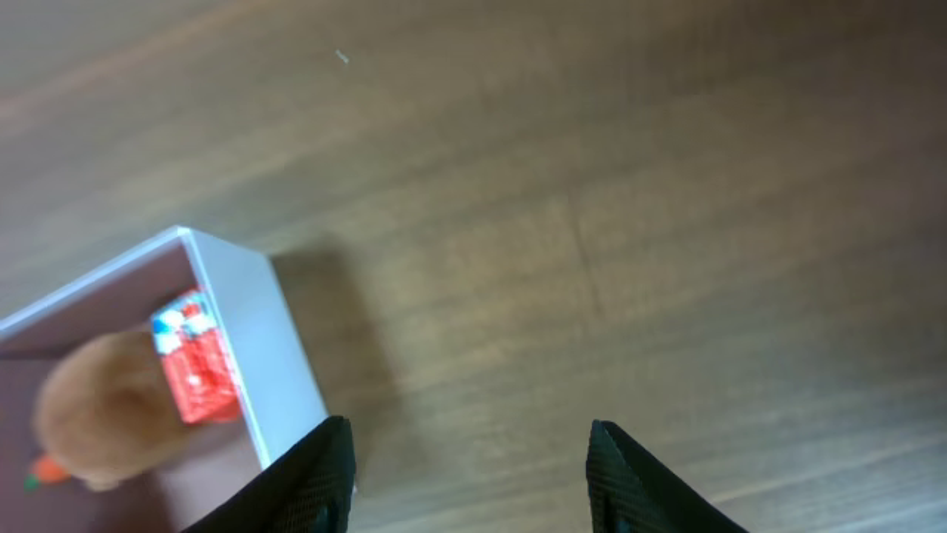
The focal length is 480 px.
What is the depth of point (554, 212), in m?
0.35
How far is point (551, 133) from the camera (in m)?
0.36
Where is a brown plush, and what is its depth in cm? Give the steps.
Position in the image: (110, 428)
Opposite edges: (76, 349), (135, 473)
Size in the image = sqrt((135 - 76)^2 + (473 - 349)^2) = 137 px
Physical size ≈ 9.1 cm
Distance from the camera = focal length * physical size / size in the image = 480 * 9.1 / 137 = 31.9 cm
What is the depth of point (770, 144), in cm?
33.5
